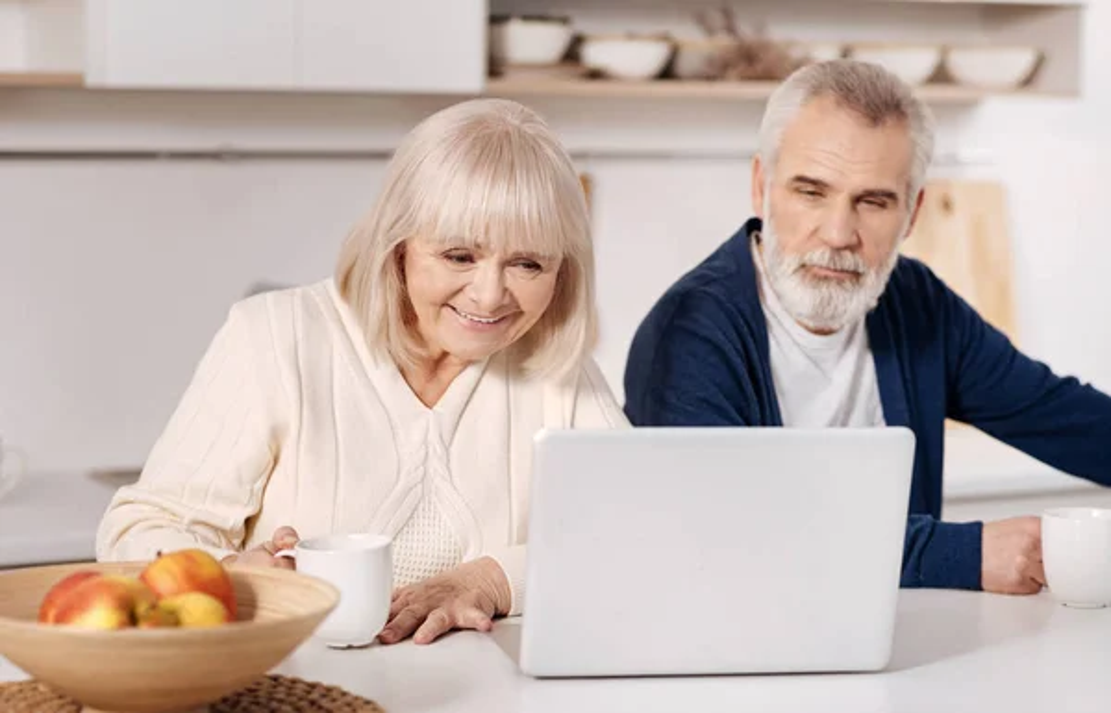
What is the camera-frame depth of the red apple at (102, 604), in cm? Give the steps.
Opposite edges: (60, 602), (151, 602)
Physical size across the view ~ 6.7 cm
Size in the image = 151 - 60 = 91 px
Focal length ~ 2560 px
Distance from the camera = focal length * physical size / size in the image = 2560 * 6.7 / 91 = 188.5 cm
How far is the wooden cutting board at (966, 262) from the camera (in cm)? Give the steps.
Opposite edges: (998, 182), (1007, 336)
Physical size across the view ~ 25.6 cm
Size in the image = sqrt((1007 - 998)**2 + (336 - 182)**2) = 154 px
Distance from the camera = focal length * physical size / size in the image = 2560 * 25.6 / 154 = 425.6 cm
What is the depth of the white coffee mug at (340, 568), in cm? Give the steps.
Opposite edges: (335, 534), (335, 647)
Physical size across the view ~ 9.5 cm
Size in the image = 647 - 534 = 113 px
Distance from the camera = focal length * physical size / size in the image = 2560 * 9.5 / 113 = 215.2 cm
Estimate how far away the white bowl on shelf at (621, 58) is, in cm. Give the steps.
Opposite edges: (579, 55), (670, 59)
Physical size across the view ~ 13.2 cm
Size in the image = sqrt((670 - 579)**2 + (59 - 55)**2) = 91 px
Distance from the camera = focal length * physical size / size in the image = 2560 * 13.2 / 91 = 371.3 cm
